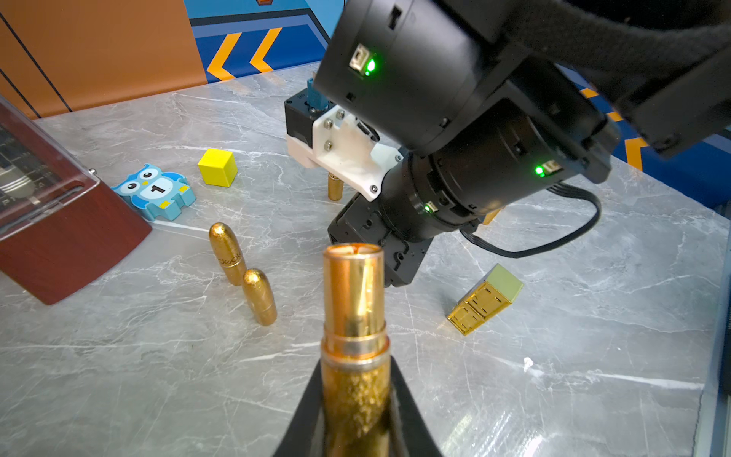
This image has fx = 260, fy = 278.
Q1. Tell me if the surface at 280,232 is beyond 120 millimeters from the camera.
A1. yes

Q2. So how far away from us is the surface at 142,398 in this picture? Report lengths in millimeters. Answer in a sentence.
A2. The distance between the lens and the surface at 142,398 is 186 millimeters.

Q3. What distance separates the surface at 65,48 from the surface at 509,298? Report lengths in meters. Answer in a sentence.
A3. Going straight from the surface at 65,48 to the surface at 509,298 covers 0.609 meters.

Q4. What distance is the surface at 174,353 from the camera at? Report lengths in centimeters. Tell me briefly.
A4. The surface at 174,353 sits 20.5 centimeters from the camera.

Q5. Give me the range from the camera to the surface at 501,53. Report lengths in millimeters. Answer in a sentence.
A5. The surface at 501,53 lies at roughly 89 millimeters from the camera.

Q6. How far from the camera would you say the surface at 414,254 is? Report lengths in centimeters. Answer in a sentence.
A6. Along the camera's viewing axis, the surface at 414,254 is 19.0 centimeters out.

